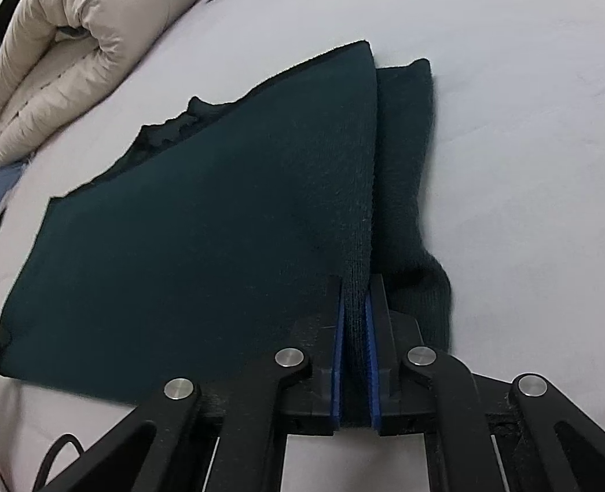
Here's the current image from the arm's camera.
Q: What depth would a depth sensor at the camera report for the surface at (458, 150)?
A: Looks like 20.8 centimetres.
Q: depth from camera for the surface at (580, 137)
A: Depth: 16.7 centimetres.
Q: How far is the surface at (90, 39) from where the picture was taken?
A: 65.3 centimetres, roughly.
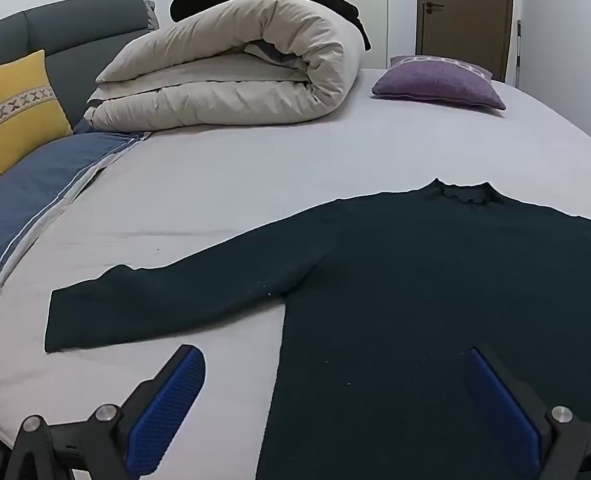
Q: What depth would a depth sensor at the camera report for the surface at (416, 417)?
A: Looks like 18.8 centimetres.
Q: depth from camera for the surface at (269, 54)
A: Depth: 70.0 centimetres.
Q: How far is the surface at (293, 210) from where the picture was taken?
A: 45.0 centimetres, roughly.
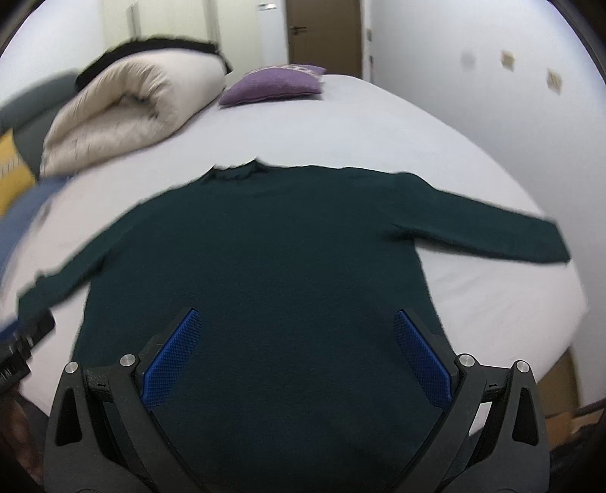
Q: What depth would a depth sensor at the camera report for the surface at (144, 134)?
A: Looks like 65.6 centimetres.
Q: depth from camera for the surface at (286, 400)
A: Depth: 19.4 centimetres.
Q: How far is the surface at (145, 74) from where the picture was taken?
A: 50.6 centimetres, roughly.
